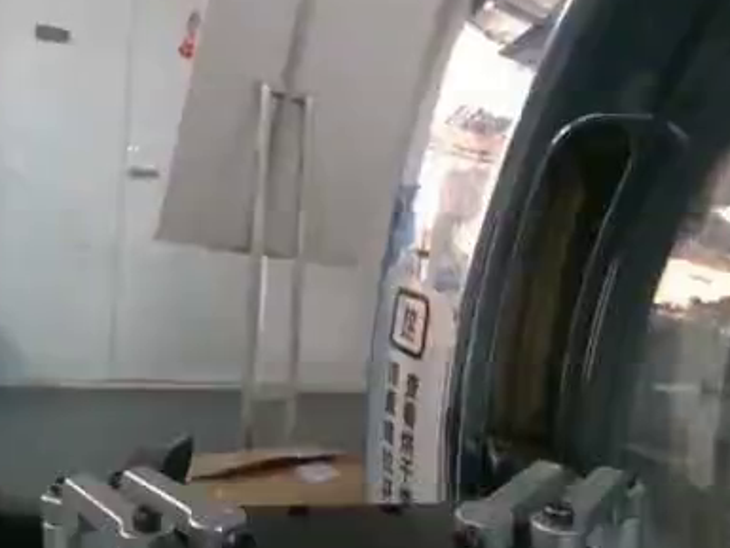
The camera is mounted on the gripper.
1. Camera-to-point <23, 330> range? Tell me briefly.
Point <23, 330> has a depth from the camera of 8.7 feet.
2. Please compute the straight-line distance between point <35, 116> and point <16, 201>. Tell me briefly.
The segment joining point <35, 116> and point <16, 201> has a length of 1.3 feet.
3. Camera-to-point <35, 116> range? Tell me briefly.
From the lens, point <35, 116> is about 8.8 feet away.
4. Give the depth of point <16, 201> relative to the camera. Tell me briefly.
The z-distance from the camera to point <16, 201> is 8.7 feet.
